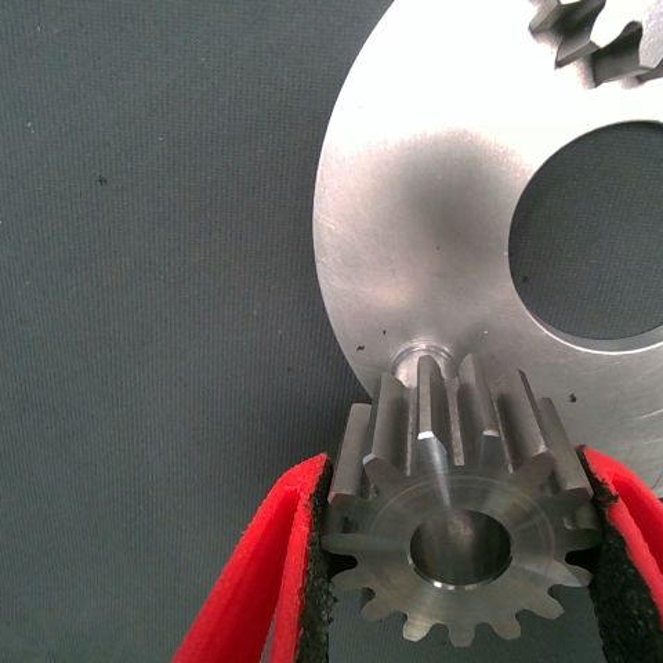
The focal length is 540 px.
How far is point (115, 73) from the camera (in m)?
0.115
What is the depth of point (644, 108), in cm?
10.4
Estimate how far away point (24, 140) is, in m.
0.122
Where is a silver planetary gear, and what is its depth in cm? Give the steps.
Position in the image: (462, 493)
Opposite edges: (331, 484), (595, 517)
Apparent size = sqrt((595 - 331)**2 + (517 - 484)**2) = 266 px
Physical size ~ 4.0 cm
Distance from the camera = focal length * physical size / apparent size = 540 * 4.0 / 266 = 8.1 cm
